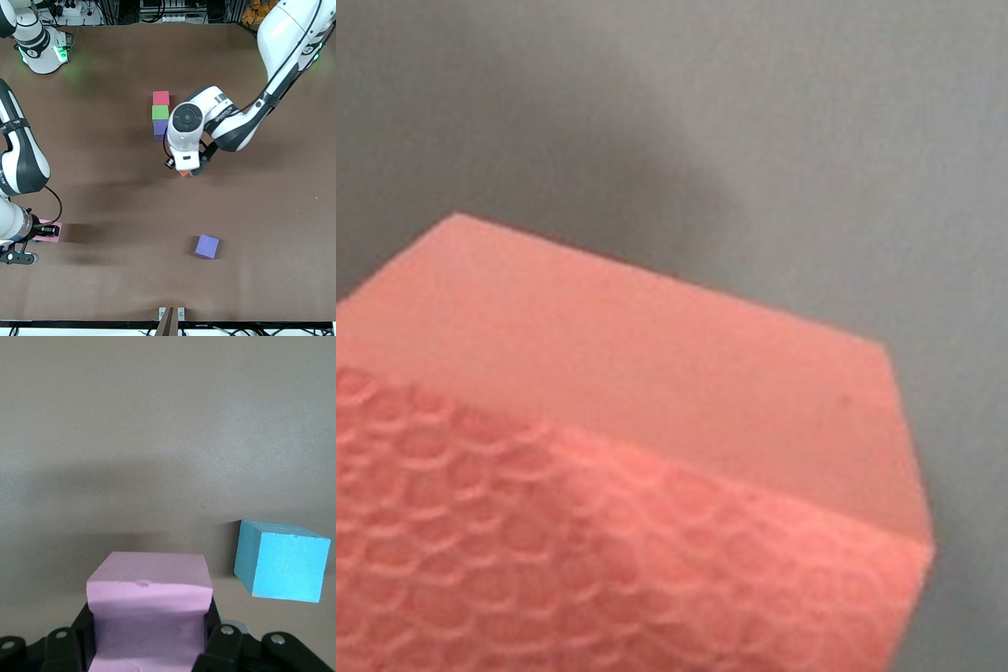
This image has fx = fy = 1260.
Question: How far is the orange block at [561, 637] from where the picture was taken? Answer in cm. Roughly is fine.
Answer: 11

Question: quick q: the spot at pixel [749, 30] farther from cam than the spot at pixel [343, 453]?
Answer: yep

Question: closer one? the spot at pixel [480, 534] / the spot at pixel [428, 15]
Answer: spot at pixel [480, 534]

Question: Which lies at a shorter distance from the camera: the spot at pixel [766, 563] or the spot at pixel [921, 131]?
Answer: spot at pixel [766, 563]

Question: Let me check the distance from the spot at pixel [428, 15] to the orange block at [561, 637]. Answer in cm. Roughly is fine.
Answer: 13

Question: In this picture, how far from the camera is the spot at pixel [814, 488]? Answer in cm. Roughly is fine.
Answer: 11

